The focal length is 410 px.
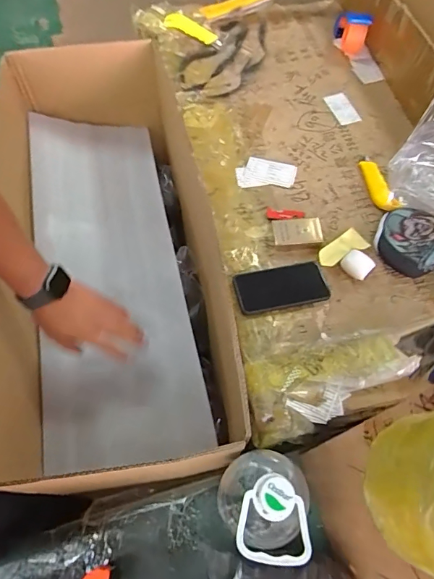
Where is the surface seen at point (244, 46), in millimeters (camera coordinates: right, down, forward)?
(67, -600, 1018)

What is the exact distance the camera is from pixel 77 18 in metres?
1.324

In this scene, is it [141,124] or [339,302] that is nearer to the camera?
[339,302]

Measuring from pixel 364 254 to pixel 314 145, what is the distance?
0.943ft

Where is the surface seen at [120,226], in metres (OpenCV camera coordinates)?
(-0.202, -0.133, 0.864)

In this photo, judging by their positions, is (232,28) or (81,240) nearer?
(81,240)

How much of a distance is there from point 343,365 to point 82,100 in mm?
763

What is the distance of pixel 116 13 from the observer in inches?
51.97

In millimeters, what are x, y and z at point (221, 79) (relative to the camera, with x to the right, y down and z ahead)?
(11, -492, 969)

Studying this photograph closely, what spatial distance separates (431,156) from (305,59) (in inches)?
17.26

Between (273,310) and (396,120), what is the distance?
556 mm

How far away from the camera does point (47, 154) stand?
86.8 centimetres

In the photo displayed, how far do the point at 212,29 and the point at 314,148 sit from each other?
0.456 metres

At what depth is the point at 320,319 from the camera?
2.325 ft

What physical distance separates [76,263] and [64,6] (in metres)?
1.034

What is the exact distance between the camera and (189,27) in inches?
39.90

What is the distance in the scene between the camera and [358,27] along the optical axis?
3.239 feet

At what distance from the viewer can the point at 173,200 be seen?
98.2 centimetres

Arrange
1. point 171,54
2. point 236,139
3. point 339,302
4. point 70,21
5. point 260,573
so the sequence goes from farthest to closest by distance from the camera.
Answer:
point 70,21 → point 171,54 → point 236,139 → point 339,302 → point 260,573

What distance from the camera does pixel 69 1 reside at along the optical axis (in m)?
1.326

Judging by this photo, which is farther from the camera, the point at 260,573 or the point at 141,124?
the point at 141,124

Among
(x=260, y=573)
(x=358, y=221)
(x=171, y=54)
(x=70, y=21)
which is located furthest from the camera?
(x=70, y=21)

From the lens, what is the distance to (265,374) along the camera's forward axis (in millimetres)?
654
